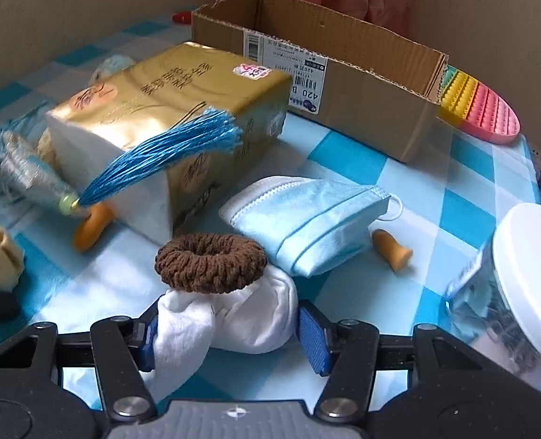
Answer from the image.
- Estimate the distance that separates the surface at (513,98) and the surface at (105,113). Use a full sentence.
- In the real scene, the surface at (513,98) and the surface at (105,113) are separated by 119.2 cm, point to point.
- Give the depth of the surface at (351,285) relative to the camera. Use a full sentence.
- The distance from the camera to the surface at (351,285) is 19.4 cm.
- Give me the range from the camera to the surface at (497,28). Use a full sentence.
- The distance from the camera to the surface at (497,28) is 78.5 cm.
